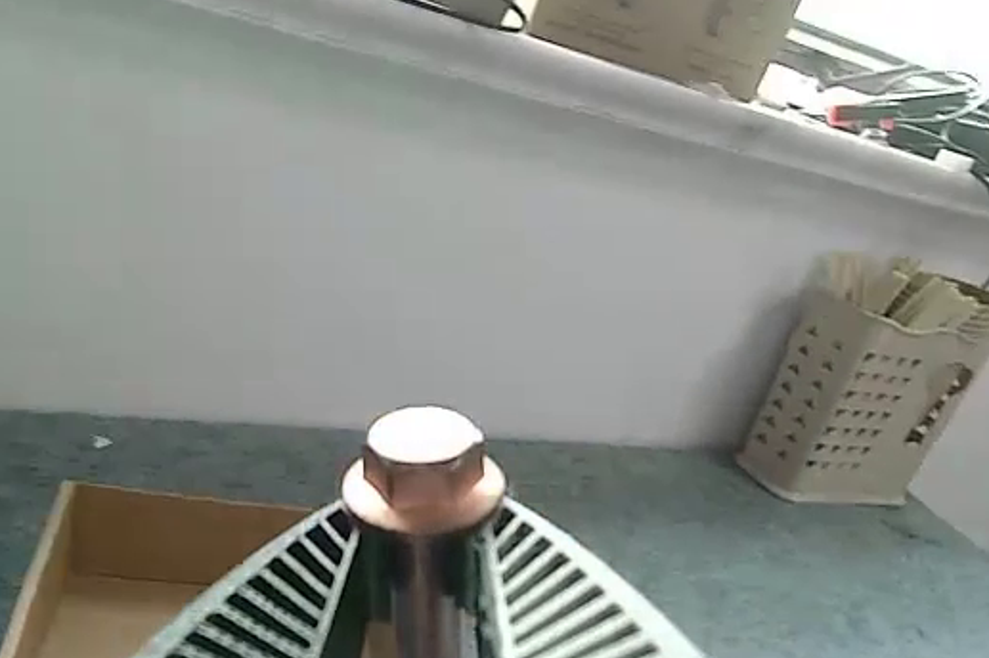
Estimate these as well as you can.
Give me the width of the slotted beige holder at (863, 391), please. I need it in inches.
5.2 in.
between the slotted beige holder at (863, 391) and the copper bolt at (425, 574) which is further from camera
The slotted beige holder.
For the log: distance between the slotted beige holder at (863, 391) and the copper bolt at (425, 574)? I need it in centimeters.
57.9 cm.
